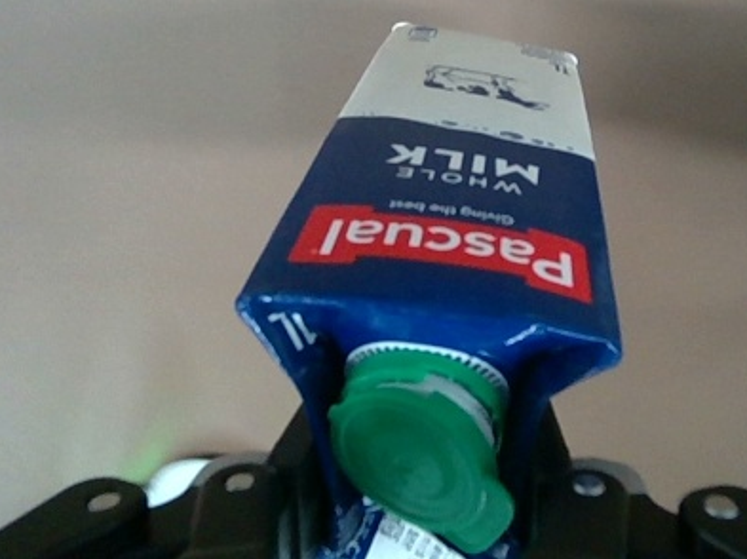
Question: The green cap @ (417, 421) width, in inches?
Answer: Something like 1.1 inches.

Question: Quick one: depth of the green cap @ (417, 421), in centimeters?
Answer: I'd say 11.2 centimeters.

